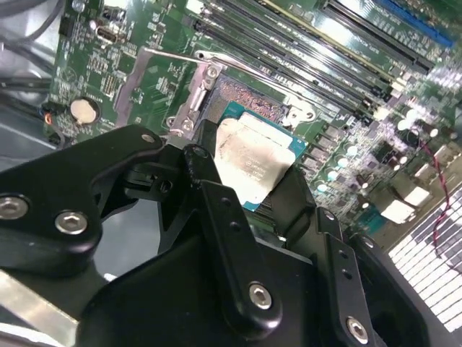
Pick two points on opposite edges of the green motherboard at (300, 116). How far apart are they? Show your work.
Actual span ≈ 31.9 cm
Endpoints: (56, 116), (455, 116)
Span in the image = 455 - 56 = 399 px
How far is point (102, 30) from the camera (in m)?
0.189
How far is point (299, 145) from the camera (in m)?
0.148
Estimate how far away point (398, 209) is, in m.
0.232
